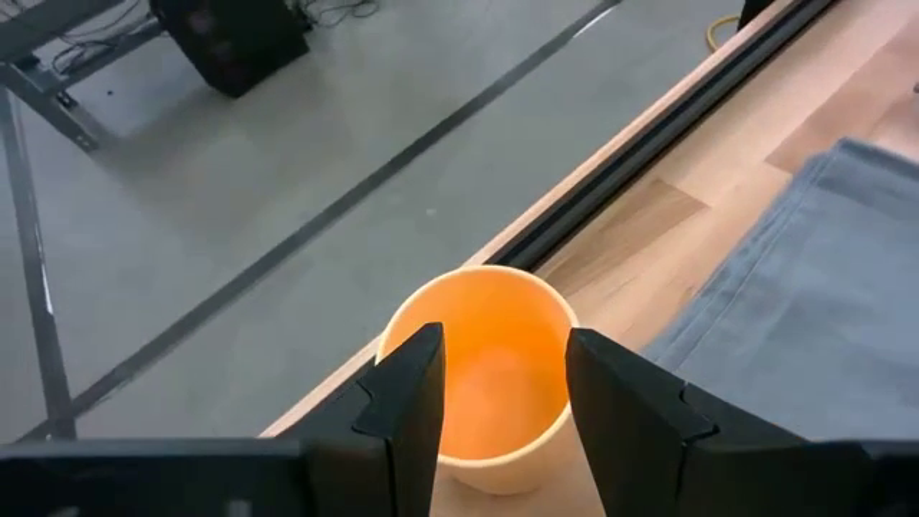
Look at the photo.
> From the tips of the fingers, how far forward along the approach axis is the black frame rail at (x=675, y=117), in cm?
Roughly 28.6 centimetres
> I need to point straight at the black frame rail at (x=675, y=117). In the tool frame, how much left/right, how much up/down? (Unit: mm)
156 millimetres right, 39 millimetres up
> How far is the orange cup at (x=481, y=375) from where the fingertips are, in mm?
Roughly 174 millimetres
